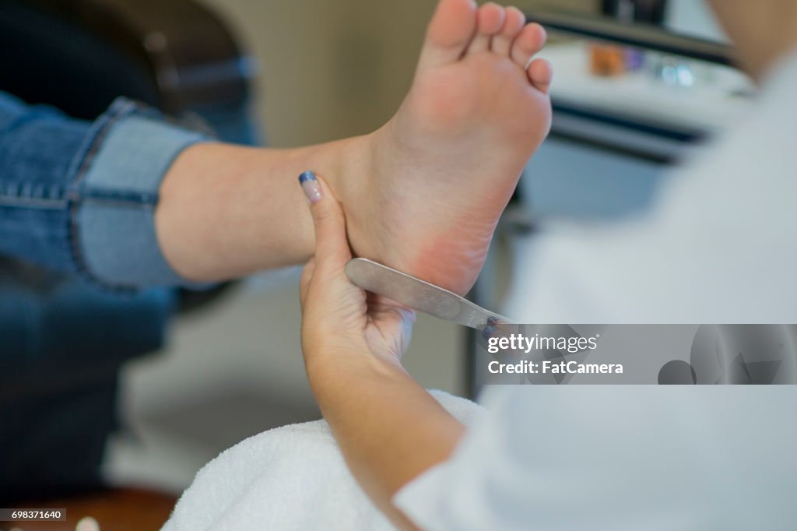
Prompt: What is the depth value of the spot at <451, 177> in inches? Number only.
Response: 37.1

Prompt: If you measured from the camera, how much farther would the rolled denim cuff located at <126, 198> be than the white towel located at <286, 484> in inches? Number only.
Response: 11.0

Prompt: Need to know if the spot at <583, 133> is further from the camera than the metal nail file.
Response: Yes

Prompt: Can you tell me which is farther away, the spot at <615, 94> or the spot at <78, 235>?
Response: spot at <615, 94>

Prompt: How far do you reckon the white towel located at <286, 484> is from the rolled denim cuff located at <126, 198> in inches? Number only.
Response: 14.7

